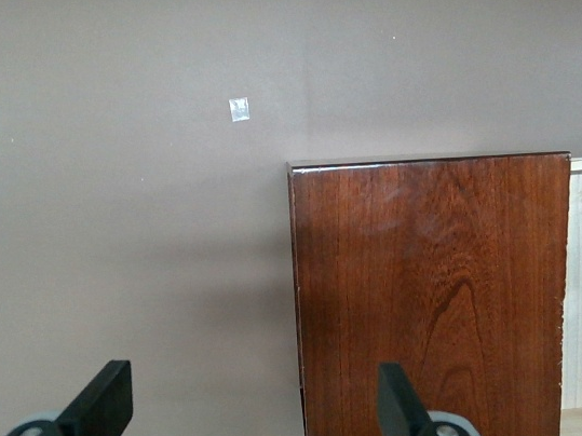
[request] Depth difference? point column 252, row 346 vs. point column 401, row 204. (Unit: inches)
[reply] 9.2
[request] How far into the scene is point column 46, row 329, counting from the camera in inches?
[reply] 23.6
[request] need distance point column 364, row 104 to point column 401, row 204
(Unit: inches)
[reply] 9.4
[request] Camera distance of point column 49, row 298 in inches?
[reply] 23.3
